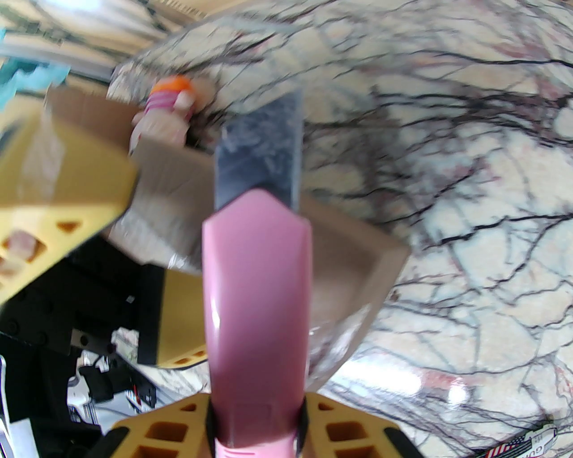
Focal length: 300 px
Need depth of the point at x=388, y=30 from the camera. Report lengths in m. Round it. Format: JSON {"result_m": 0.27}
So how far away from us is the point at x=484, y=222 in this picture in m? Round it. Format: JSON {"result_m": 0.22}
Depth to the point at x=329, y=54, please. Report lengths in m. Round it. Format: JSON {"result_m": 0.32}
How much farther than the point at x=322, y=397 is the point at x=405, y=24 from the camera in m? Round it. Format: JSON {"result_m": 0.17}
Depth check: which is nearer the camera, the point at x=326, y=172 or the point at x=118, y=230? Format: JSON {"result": "point at x=118, y=230"}
